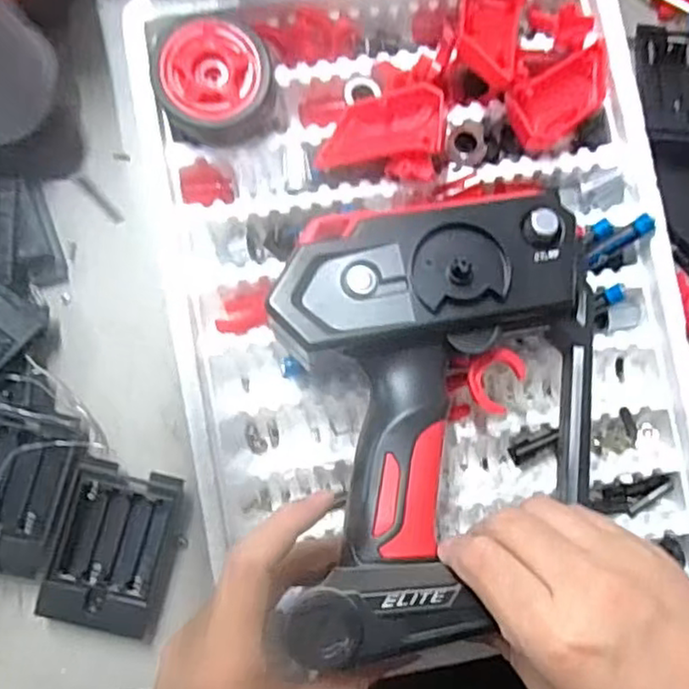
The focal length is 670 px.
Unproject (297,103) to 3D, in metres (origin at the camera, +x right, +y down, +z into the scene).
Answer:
(-0.023, -0.125, 0.383)

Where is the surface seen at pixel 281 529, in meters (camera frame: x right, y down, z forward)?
(-0.023, 0.069, 0.247)

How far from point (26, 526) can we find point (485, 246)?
0.265 metres

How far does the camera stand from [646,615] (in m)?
0.207

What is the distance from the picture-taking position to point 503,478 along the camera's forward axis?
342 millimetres

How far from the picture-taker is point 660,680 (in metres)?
0.198

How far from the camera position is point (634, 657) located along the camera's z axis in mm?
199

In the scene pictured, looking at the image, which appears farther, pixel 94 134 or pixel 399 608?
pixel 94 134

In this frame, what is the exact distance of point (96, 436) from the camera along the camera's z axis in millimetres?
369

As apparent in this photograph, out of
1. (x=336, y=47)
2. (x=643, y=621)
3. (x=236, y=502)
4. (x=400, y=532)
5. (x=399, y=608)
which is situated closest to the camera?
(x=643, y=621)

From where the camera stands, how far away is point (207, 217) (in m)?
0.362

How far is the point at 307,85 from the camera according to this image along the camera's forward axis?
377mm

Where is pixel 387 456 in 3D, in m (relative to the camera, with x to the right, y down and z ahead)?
(0.019, 0.048, 0.282)

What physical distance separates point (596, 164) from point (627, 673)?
0.263 metres

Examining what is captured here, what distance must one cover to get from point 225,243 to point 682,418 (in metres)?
0.252

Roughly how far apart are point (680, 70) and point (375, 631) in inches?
13.98

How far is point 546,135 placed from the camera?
14.00 inches

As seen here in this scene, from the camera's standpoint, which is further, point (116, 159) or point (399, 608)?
point (116, 159)

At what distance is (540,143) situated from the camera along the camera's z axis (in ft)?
1.168

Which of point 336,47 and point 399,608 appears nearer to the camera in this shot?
point 399,608

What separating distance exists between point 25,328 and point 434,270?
21.4 centimetres

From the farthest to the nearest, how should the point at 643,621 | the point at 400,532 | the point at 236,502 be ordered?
the point at 236,502, the point at 400,532, the point at 643,621

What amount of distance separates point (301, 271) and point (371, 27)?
0.549 feet
